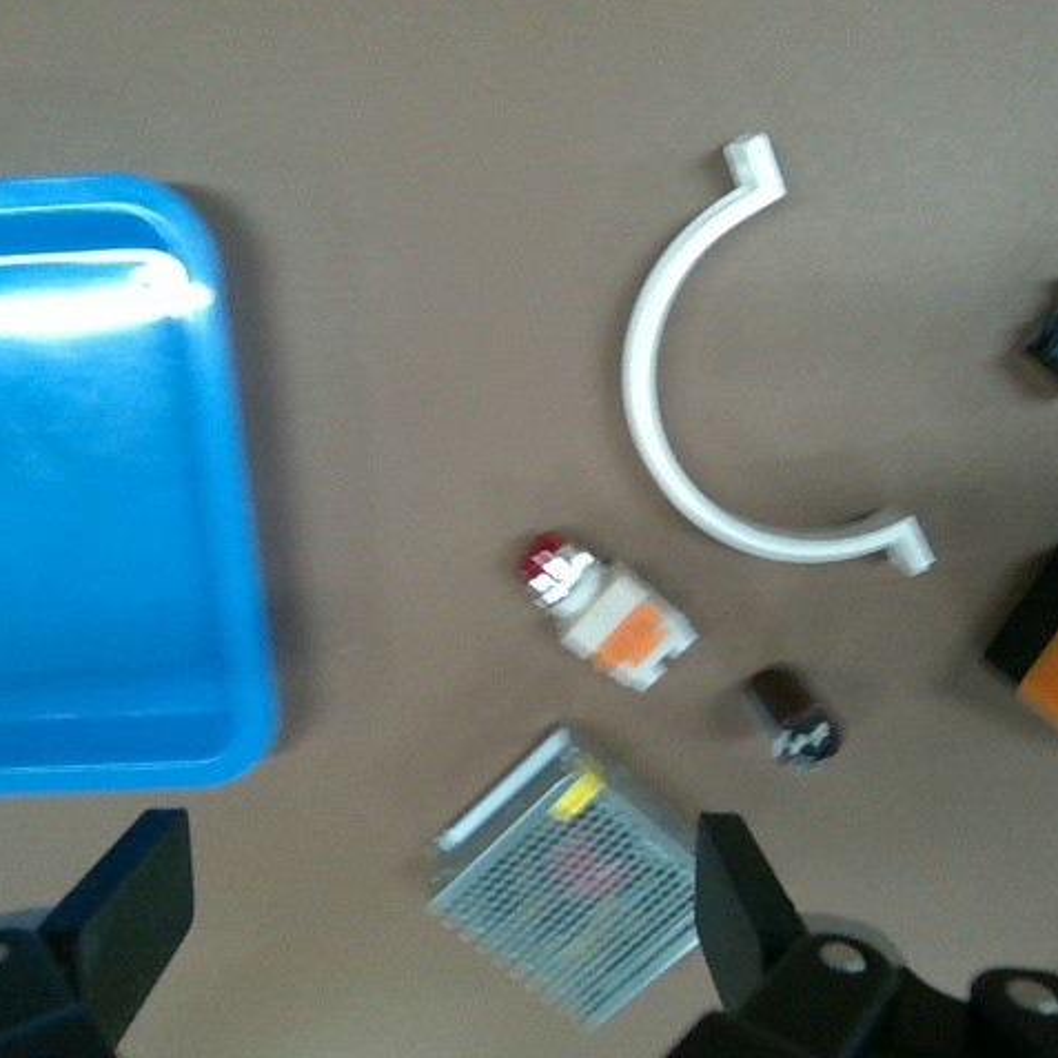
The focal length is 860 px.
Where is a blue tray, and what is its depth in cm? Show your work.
Pixel: (25, 597)
Endpoints: (7, 183), (29, 791)
Size in pixels = sqrt((29 - 7)^2 + (791 - 183)^2) = 608 px
True size ≈ 26.4 cm
Depth = focal length * true size / size in pixels = 860 * 26.4 / 608 = 37.3 cm
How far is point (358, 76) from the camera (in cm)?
34.3
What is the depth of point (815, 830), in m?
0.438
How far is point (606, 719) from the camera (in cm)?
42.0
